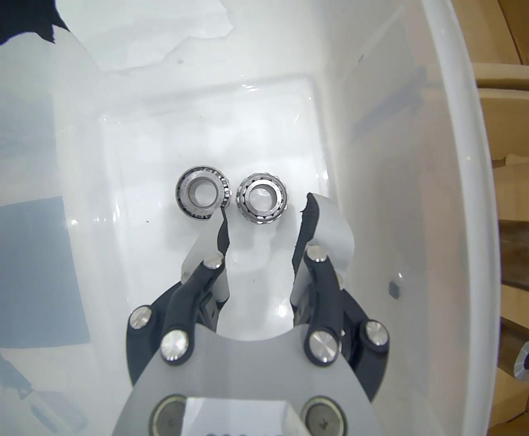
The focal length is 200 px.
| the steel bushing at (261, 197) real width | 1.4 in |
